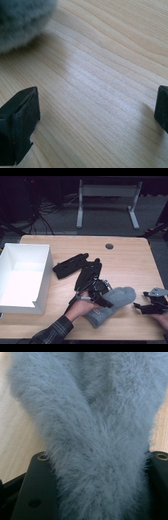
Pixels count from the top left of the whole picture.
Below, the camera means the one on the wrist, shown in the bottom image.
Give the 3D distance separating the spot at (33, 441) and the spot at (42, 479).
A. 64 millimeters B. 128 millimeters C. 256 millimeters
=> A
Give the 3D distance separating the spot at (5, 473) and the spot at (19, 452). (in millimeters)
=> 18 millimeters.
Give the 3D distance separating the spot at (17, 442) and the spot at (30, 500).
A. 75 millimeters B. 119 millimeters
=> A
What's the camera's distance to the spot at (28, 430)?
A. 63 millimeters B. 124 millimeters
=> B
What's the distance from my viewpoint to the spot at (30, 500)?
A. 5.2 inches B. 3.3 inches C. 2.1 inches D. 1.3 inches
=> C
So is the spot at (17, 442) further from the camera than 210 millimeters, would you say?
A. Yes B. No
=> B
